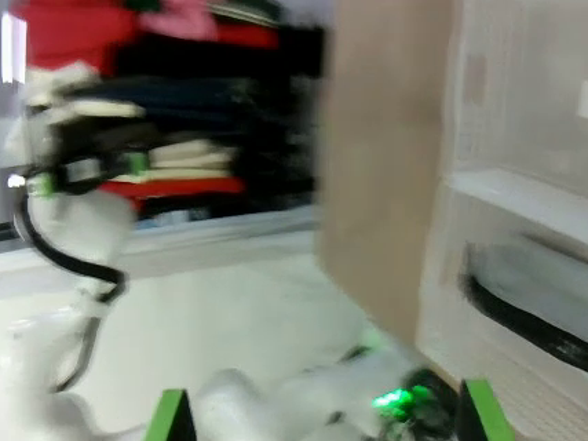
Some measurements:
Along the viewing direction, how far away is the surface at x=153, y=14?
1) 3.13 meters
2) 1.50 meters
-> 2
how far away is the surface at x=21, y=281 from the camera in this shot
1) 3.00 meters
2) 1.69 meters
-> 2
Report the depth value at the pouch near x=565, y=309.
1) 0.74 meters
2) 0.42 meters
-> 2
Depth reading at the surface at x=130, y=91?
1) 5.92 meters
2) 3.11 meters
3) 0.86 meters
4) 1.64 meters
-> 4
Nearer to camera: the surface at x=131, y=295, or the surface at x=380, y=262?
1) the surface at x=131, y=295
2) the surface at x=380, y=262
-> 2
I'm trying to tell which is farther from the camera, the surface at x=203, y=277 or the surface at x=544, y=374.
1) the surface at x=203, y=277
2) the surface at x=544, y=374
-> 1
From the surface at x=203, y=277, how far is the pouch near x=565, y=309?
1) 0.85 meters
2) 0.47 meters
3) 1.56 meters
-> 3
